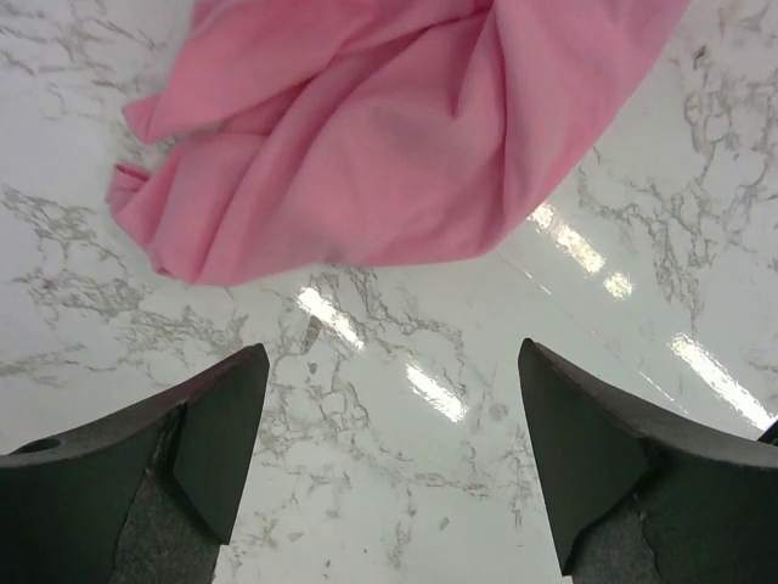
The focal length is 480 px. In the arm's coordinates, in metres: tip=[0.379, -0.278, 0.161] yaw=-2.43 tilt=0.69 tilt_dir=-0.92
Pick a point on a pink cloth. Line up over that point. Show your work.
Pink cloth: pixel (393, 130)
Going straight down, the gripper lands at: (383, 279)
Gap right in the image ≈ 0.005 m
Gap up in the image ≈ 0.081 m
Image right, in the arm's axes = (cos(yaw), sin(yaw)) = (cos(-2.43), sin(-2.43)) = (-0.757, -0.653)
Image up, in the arm's axes = (-sin(yaw), cos(yaw)) = (0.653, -0.757)
Move = gap right × image right + gap up × image up = 0.005 × (-0.757, -0.653) + 0.081 × (0.653, -0.757) = (0.049, -0.065) m
Target = tip + move = (0.379, -0.278) + (0.049, -0.065) = (0.428, -0.343) m
Length of the move = √(0.049² + (-0.065)²) = 0.081 m
Lined up to begin with (within 0.02 m)? 0.081 ≥ 0.02, so no
